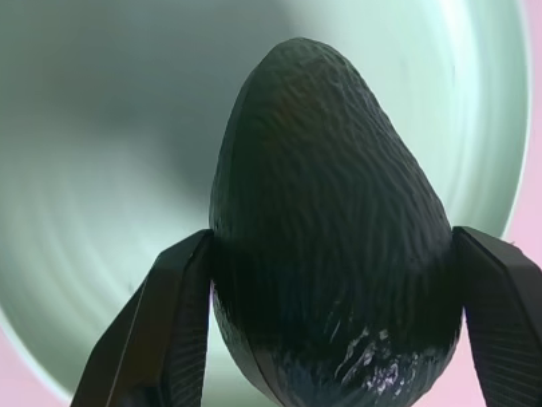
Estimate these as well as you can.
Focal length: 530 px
**Quick one: depth of the dark green avocado at x=333, y=284?**
About 9.4 cm

**What's the depth of the surface at x=367, y=197 in this frame?**
About 9.8 cm

**depth from camera for the surface at x=525, y=339**
About 8.4 cm

**How far is the surface at x=439, y=229 from me, looking through this camera?**
About 10.5 cm

**What's the spatial distance between the dark green avocado at x=333, y=284 and the surface at x=439, y=229?**
About 2.7 cm

**Say whether the surface at x=485, y=309 is located less than 15 cm from the camera that shot this. (yes/no)**
Yes

**I need to know: is the surface at x=533, y=129 nearer the camera than the surface at x=386, y=170 is? (yes/no)**
No

